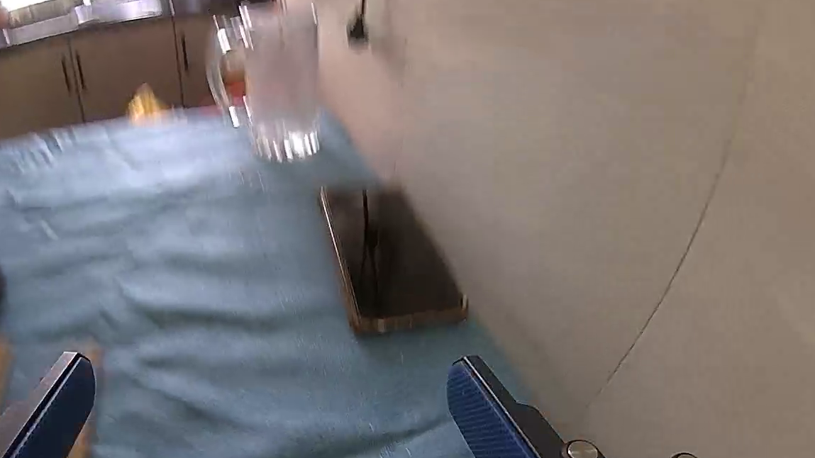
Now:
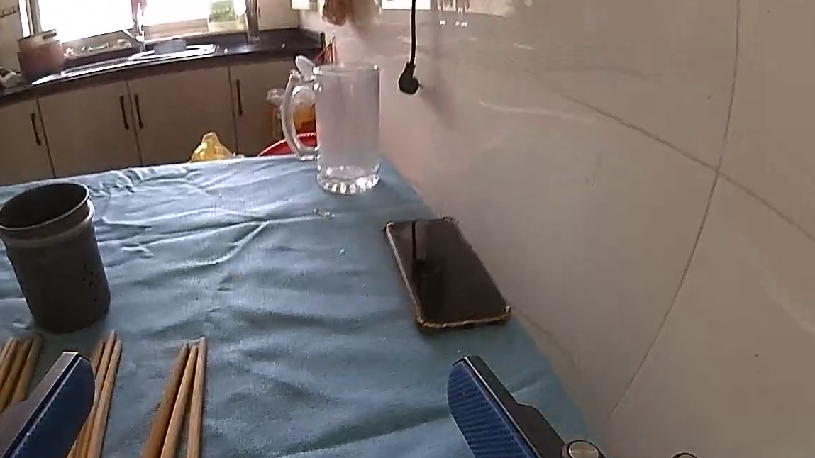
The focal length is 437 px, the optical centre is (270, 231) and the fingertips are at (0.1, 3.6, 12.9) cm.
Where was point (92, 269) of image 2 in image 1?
out of view
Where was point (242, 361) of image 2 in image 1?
[138, 371]
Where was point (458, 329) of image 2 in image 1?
[403, 327]
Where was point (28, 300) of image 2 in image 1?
out of view
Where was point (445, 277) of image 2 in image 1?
[393, 259]
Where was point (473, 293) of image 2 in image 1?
[424, 280]
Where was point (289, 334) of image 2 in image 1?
[196, 337]
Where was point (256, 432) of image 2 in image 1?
out of view
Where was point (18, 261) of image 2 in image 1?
out of view
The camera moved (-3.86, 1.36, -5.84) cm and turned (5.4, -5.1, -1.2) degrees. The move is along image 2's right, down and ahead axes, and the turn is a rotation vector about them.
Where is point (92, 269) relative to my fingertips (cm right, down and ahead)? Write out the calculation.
Match in image 1: out of view, so can't triangulate
Depth ≈ 32.6 cm
Right of the camera ≈ -14.1 cm
Down from the camera ≈ 3.0 cm
Offset = (right, down, depth) - fingertips = (-14.1, 3.0, 32.6) - (0.1, 3.6, 12.9) = (-14.2, -0.6, 19.7) cm
Would the fingertips close on that exact spot? no
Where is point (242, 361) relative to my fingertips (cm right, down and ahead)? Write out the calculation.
Match in image 1: (138, 371)
Lens distortion: too large to triangulate
Depth ≈ 29.5 cm
Right of the camera ≈ -2.0 cm
Down from the camera ≈ 9.0 cm
Offset = (right, down, depth) - fingertips = (-2.0, 9.0, 29.5) - (0.1, 3.6, 12.9) = (-2.1, 5.4, 16.6) cm
Would the fingertips close on that exact spot? no
